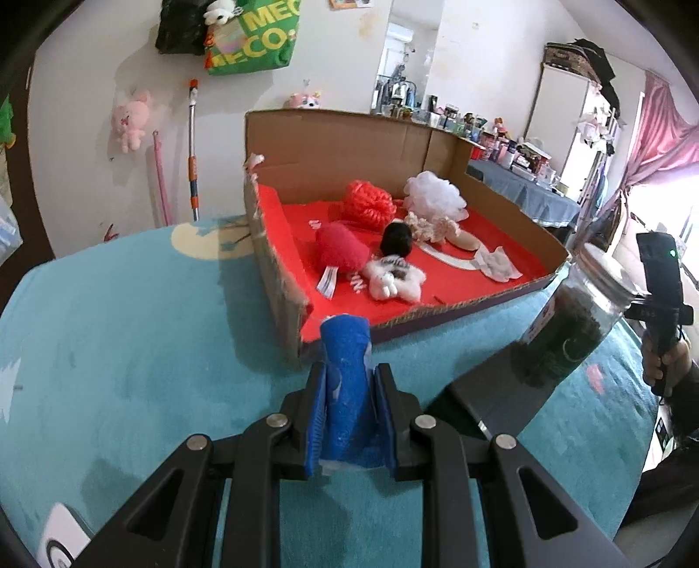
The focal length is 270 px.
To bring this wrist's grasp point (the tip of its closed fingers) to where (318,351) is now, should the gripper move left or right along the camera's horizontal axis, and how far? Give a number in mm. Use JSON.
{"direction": "left", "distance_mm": 20}

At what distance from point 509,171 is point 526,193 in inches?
10.85

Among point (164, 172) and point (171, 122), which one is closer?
point (171, 122)

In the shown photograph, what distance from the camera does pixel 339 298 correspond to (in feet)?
0.753

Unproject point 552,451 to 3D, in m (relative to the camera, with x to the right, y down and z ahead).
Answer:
(0.163, 0.119, 0.145)

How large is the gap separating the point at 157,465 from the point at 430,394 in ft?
0.621

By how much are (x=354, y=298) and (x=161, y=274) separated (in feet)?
0.650

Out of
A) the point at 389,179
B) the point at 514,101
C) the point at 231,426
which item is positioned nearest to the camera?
the point at 231,426

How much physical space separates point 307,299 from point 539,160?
1.696m

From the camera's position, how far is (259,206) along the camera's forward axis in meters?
0.199

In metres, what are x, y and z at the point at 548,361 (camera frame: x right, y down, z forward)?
(0.150, 0.044, 0.158)

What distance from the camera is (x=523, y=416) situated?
0.100 m

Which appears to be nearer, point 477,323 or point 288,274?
point 288,274

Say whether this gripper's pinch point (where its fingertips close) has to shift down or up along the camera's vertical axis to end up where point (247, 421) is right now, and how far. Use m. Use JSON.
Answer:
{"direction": "down", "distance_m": 0.037}

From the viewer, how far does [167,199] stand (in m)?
0.933

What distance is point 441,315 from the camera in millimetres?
195

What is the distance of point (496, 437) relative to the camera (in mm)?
68

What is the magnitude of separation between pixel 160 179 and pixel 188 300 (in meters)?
1.041

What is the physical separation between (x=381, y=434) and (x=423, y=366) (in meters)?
0.111

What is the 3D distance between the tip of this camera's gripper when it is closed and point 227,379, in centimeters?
8.9

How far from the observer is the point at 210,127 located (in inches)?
32.83

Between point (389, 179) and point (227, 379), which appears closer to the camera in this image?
point (227, 379)

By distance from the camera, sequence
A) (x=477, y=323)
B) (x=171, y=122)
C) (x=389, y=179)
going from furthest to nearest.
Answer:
(x=171, y=122), (x=389, y=179), (x=477, y=323)

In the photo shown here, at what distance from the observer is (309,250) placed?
0.904 ft

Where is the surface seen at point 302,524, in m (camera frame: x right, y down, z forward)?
(-0.025, 0.117, 0.105)

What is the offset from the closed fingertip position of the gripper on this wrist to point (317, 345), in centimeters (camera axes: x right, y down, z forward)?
(-1.9, -1.0, 2.6)

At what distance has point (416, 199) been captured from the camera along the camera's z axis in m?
0.354
